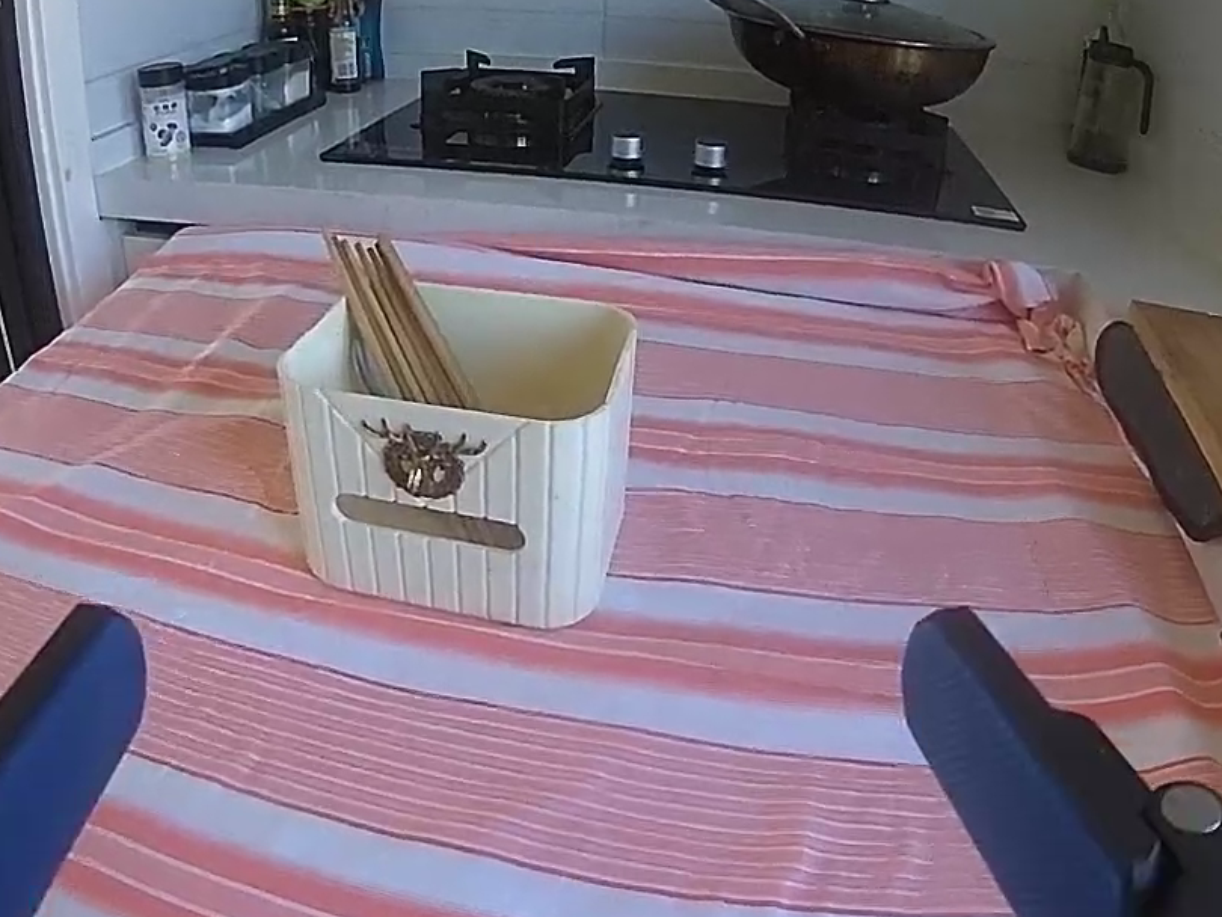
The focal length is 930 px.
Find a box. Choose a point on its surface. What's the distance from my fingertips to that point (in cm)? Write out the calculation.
Where the fingertips would meet: pixel (527, 591), depth ≈ 12.9 cm
Box: pixel (489, 515), depth ≈ 42.5 cm
Ahead = object depth - fingertip depth = 42.5 - 12.9 = 29.6 cm
Right of the fingertips ≈ -1.5 cm
Down from the fingertips ≈ 4.7 cm
Total distance = sqrt(ahead^2 + right^2 + down^2) = sqrt(29.6^2 + (-1.5)^2 + 4.7^2) = 30.0 cm
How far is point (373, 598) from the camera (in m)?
0.472
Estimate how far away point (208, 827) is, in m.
0.335
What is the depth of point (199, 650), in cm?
42.9
